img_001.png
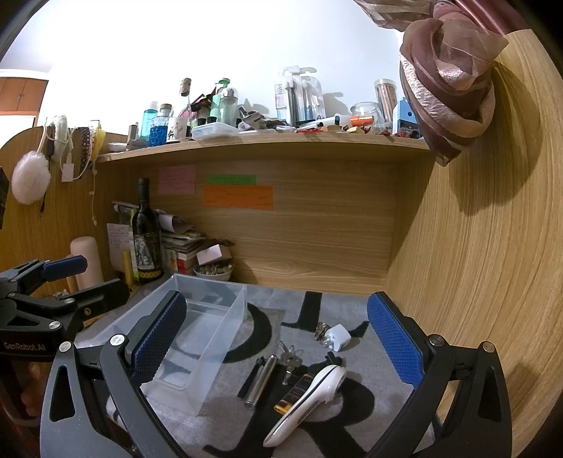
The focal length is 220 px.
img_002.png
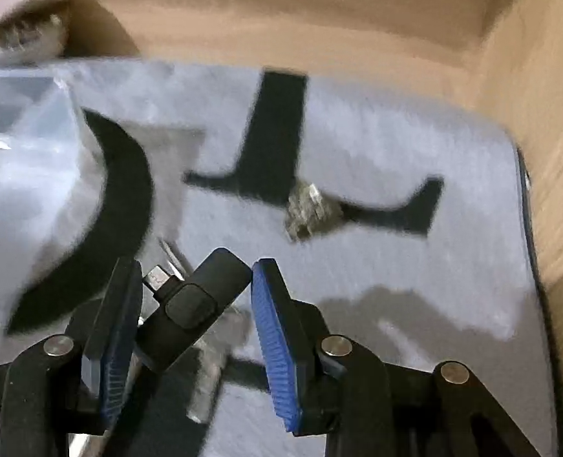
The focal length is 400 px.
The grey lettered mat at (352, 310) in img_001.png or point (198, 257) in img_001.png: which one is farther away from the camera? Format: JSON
{"answer": "point (198, 257) in img_001.png"}

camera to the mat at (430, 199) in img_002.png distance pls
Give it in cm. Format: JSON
{"answer_cm": 25.9}

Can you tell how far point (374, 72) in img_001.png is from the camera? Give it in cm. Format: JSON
{"answer_cm": 42.7}

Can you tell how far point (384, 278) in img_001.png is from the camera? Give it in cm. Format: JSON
{"answer_cm": 51.6}

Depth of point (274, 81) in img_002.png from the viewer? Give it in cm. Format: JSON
{"answer_cm": 31.9}

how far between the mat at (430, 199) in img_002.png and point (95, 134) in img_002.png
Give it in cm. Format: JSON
{"answer_cm": 24.5}

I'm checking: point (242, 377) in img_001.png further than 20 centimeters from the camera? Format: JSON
{"answer": true}

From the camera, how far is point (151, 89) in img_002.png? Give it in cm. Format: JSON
{"answer_cm": 30.4}

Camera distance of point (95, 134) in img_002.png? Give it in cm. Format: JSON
{"answer_cm": 26.5}

